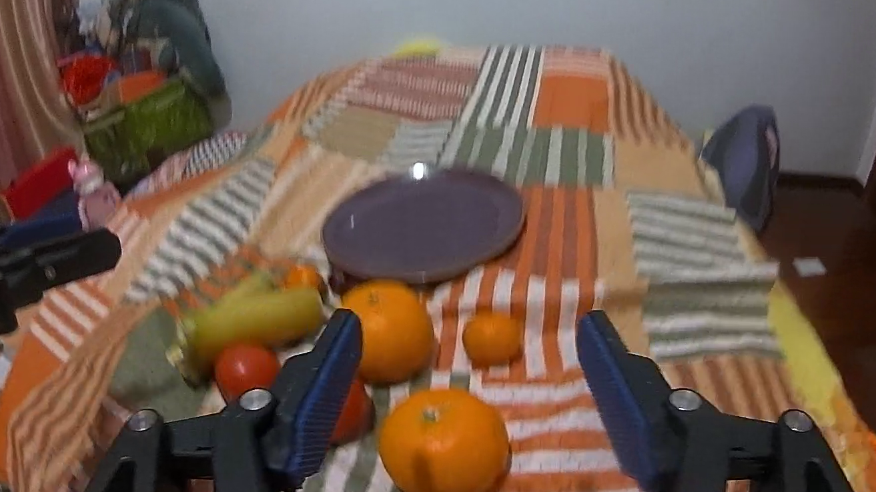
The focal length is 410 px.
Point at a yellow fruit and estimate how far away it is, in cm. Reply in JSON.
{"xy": [492, 337], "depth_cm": 24.7}
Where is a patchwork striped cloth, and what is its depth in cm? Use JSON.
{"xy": [629, 231], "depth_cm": 35.7}
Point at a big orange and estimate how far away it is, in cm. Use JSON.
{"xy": [444, 442], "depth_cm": 16.6}
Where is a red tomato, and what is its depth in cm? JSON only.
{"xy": [243, 367], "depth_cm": 21.1}
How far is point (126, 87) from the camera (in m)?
1.057
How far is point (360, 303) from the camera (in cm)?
24.4
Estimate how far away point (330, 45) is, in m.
1.372
